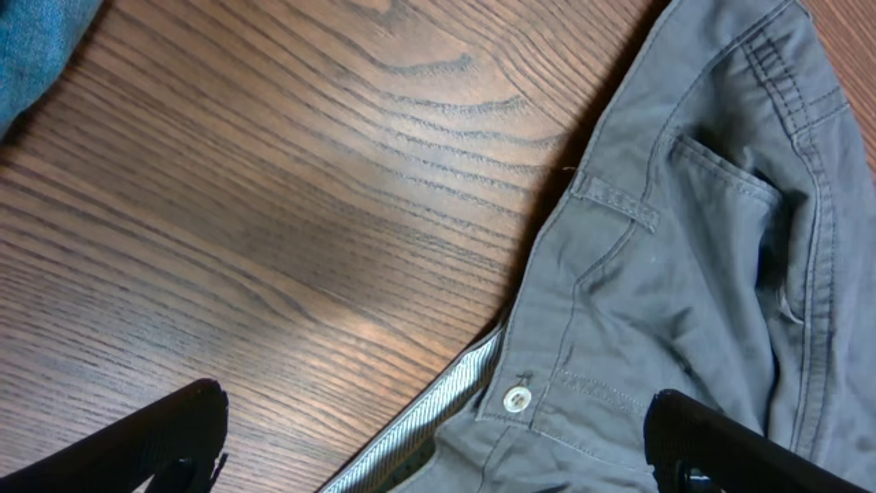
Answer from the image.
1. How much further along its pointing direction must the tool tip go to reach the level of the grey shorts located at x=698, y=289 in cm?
About 12.4 centimeters.
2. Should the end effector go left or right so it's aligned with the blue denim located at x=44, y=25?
Left.
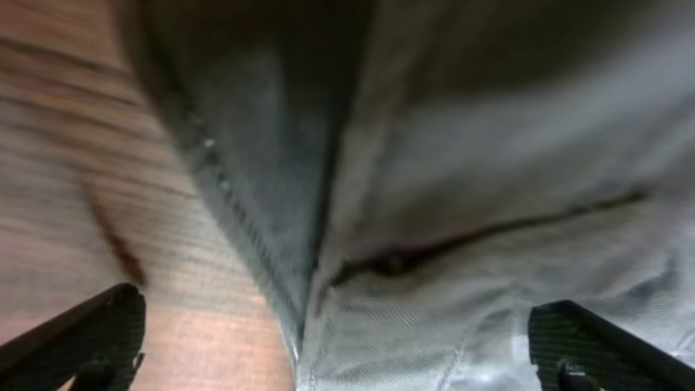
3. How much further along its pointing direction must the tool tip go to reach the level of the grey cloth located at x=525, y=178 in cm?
About 0.5 centimeters.
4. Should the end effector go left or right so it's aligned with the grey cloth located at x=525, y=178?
Right.
